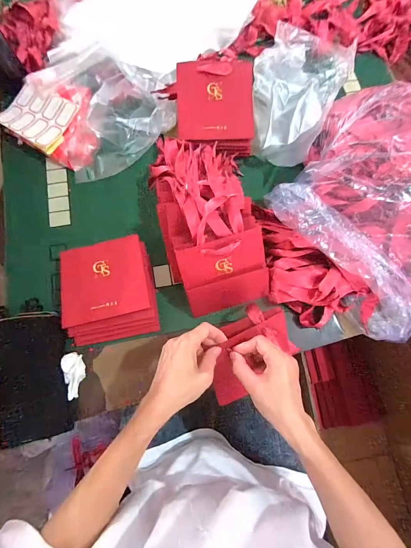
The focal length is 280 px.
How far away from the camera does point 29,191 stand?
0.53 metres

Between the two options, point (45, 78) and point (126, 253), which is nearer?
point (126, 253)

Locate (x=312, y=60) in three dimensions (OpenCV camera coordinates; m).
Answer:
(0.230, -0.457, 0.599)

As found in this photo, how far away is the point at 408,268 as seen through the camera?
424 mm

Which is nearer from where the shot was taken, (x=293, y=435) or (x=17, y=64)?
(x=293, y=435)

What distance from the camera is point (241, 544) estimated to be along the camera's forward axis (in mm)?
269

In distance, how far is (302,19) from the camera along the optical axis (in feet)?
2.07

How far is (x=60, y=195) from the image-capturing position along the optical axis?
1.781 feet

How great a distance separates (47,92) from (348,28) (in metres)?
0.69

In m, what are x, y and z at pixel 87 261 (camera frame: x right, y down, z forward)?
(-0.201, -0.021, 0.479)

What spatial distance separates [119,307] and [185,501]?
276 mm

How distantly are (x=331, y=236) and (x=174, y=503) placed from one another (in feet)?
1.40

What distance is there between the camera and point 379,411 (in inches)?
32.96

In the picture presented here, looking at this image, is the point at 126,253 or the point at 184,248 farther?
the point at 126,253

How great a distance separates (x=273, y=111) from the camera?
0.52 metres

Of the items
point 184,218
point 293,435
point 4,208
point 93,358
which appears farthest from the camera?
point 4,208

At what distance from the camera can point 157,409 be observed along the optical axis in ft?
1.09

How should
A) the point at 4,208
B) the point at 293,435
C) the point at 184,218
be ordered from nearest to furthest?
the point at 293,435 → the point at 184,218 → the point at 4,208

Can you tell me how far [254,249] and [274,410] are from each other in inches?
8.96

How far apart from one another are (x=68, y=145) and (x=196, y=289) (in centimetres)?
37.4

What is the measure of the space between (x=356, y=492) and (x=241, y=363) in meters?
0.20

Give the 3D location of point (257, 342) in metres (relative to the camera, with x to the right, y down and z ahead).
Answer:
(0.071, 0.094, 0.384)

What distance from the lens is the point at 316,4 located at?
2.143 ft
